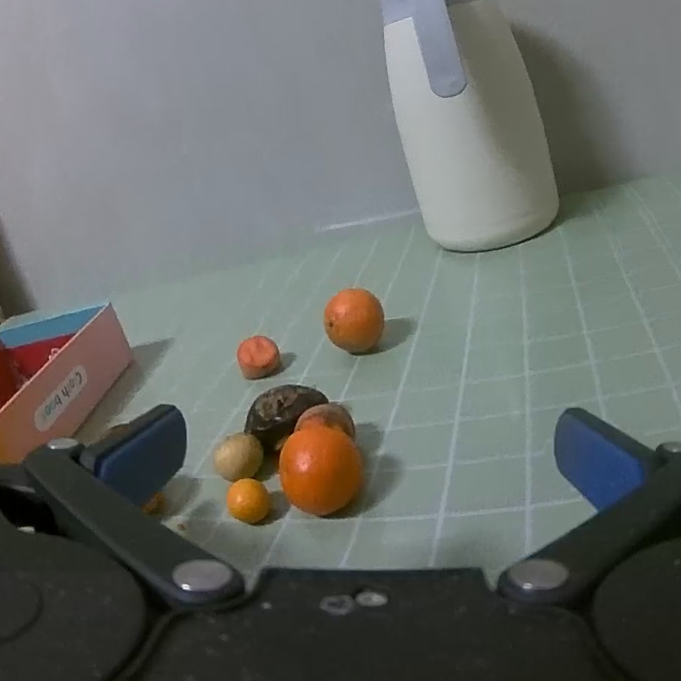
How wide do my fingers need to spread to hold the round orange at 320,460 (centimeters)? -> approx. 3.7 cm
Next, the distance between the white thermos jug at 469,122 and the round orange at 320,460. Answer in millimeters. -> approx. 312 mm
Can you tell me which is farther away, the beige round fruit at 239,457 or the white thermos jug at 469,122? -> the white thermos jug
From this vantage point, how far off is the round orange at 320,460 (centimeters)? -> approx. 23.4 cm
